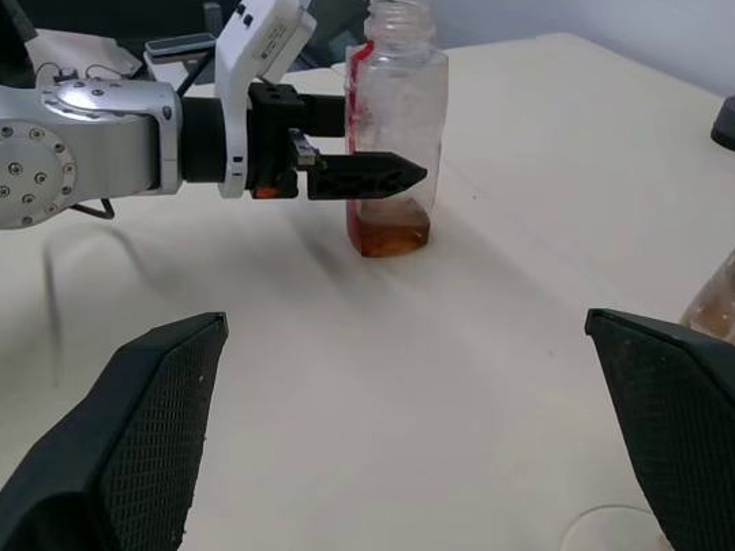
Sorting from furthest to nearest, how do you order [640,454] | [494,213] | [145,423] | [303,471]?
[494,213]
[303,471]
[640,454]
[145,423]

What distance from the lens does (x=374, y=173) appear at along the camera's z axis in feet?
1.101

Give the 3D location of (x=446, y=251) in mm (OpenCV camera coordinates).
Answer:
(58, -17, 400)

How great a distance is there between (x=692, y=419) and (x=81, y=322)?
1.132 ft

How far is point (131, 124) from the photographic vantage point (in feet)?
0.943

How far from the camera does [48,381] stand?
0.984 feet

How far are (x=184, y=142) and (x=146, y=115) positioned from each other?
25 mm

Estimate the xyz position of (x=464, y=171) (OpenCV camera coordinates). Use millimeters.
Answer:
(88, -95, 497)

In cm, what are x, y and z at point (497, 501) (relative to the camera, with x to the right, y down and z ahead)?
(6.0, 10.5, 25.0)

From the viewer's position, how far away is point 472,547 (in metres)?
0.233

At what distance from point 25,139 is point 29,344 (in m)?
0.132

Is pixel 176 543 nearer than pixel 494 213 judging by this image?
Yes

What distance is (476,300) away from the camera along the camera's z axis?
0.358m

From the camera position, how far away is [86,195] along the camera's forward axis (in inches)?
11.43

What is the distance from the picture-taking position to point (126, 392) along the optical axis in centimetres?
6.7

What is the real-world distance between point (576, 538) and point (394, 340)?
0.141m

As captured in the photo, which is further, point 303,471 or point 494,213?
point 494,213

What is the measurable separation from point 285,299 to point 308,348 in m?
0.047

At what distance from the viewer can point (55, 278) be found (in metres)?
0.366

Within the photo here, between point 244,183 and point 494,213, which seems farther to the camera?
point 494,213

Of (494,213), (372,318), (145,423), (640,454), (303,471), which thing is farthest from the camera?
(494,213)

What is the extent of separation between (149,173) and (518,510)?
0.265 meters

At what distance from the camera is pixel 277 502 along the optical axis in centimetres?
24.7
